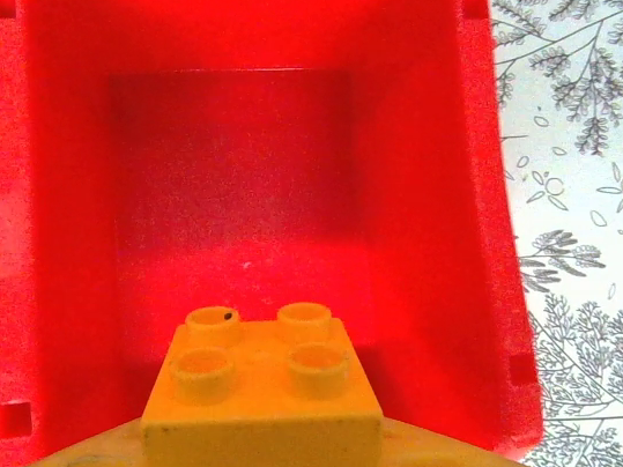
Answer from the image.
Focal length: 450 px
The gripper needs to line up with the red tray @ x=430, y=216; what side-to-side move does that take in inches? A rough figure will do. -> 2 to the right
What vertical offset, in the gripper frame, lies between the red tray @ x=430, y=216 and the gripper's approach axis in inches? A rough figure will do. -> 1 up
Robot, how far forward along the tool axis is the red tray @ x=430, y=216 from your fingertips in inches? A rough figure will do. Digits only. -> 2
